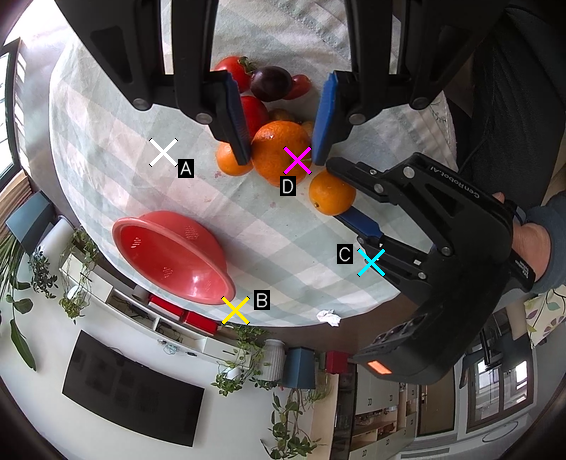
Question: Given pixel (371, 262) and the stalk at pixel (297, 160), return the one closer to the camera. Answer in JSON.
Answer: {"result": "stalk at pixel (297, 160)"}

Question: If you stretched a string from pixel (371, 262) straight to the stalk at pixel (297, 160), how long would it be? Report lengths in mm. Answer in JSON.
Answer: {"result_mm": 113}

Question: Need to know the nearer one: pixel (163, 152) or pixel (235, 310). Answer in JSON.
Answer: {"result": "pixel (163, 152)"}

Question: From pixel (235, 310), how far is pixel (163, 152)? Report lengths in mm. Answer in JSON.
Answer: {"result_mm": 387}

